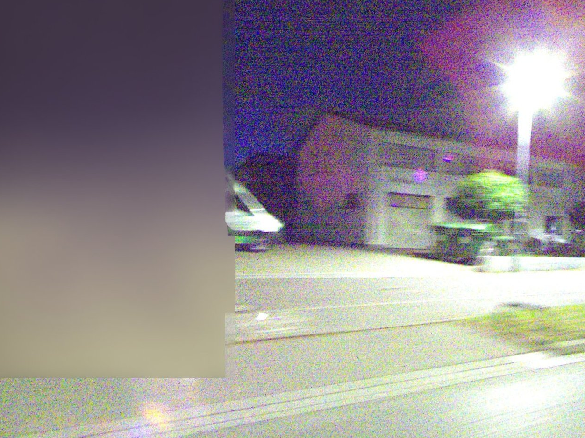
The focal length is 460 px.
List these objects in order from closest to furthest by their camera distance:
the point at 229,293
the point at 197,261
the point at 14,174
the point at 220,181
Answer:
the point at 229,293 → the point at 14,174 → the point at 197,261 → the point at 220,181

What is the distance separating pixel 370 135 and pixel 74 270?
16672 mm

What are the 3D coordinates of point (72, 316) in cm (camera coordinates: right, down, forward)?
(-294, 128, 670)

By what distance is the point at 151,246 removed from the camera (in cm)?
1567

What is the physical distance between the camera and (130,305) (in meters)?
7.47

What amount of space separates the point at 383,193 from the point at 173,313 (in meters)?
18.2

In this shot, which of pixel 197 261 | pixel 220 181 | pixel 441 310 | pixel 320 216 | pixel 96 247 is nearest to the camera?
pixel 441 310

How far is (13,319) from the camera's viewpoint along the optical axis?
6.54 metres

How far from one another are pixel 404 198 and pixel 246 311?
61.9 ft

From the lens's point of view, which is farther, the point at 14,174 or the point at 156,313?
the point at 14,174

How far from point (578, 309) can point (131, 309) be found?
7332 mm

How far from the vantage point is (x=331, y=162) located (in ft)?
90.9

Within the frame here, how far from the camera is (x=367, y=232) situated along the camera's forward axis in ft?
77.2

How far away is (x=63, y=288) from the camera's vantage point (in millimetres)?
8545

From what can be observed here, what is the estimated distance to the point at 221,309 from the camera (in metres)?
7.29

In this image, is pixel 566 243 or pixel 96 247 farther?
pixel 566 243

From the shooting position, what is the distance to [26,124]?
1779 inches

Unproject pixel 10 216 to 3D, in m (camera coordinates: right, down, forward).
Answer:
(-5.30, -0.04, 9.64)

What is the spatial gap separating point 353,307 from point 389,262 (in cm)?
715

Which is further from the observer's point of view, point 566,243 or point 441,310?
point 566,243

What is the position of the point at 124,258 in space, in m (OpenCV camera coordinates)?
(-4.10, 0.96, 12.10)

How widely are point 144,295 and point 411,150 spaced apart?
19382mm

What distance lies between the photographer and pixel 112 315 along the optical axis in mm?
6895
